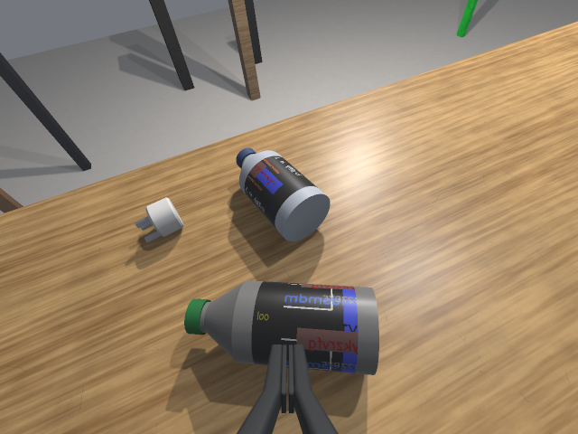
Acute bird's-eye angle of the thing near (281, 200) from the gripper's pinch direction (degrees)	54
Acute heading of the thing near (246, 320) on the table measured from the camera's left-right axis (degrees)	6
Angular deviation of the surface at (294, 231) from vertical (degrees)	0
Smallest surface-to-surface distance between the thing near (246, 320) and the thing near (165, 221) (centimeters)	11.4
